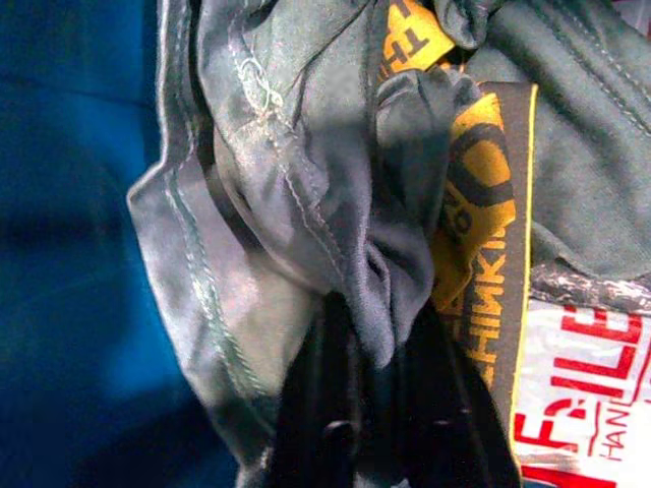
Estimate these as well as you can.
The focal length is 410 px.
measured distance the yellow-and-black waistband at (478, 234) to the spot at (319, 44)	2.4 inches
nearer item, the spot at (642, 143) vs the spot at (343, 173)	the spot at (343, 173)
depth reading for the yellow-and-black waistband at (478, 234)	3.9 inches
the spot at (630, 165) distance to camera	4.2 inches
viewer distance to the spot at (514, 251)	3.8 inches
